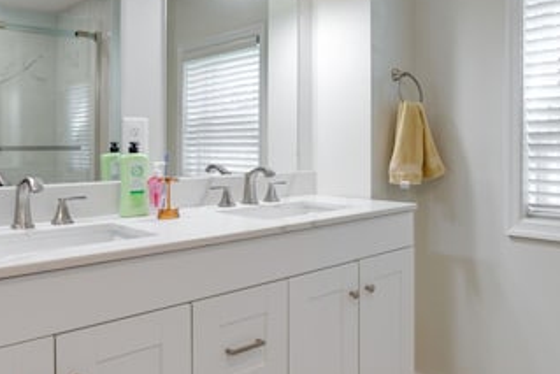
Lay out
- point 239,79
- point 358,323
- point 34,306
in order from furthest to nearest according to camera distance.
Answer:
point 239,79 → point 358,323 → point 34,306

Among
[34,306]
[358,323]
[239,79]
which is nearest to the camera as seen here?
[34,306]

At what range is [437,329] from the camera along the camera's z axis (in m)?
2.57

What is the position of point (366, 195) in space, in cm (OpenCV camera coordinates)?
(39, 3, 241)

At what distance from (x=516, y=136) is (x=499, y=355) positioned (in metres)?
0.95

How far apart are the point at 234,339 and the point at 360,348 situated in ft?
1.94

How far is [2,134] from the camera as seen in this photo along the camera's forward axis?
1.80m

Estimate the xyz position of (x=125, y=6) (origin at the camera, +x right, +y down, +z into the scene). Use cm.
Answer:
(-56, -67, 201)

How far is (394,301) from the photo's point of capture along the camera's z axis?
2.14m

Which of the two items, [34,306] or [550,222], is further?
[550,222]

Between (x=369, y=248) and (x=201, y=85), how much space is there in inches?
37.6

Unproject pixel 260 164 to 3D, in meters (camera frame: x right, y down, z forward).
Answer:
(-0.08, -0.11, 2.46)

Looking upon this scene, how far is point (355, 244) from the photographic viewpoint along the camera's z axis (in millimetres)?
1976

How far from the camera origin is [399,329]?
7.14 feet

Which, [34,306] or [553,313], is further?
[553,313]

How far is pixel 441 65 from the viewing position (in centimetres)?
243

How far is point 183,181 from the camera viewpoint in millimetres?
2198

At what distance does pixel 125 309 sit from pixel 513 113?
1675mm

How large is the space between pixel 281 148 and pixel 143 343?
1269mm

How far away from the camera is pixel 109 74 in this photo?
6.54ft

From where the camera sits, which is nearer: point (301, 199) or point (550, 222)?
point (550, 222)

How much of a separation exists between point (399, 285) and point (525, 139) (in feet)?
2.67

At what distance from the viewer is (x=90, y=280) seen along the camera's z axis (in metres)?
1.34
